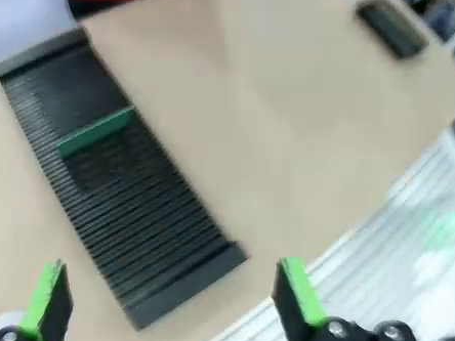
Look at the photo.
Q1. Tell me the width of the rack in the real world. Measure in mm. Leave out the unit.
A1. 172

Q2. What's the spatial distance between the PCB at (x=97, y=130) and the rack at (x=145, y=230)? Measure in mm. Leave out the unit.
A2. 159

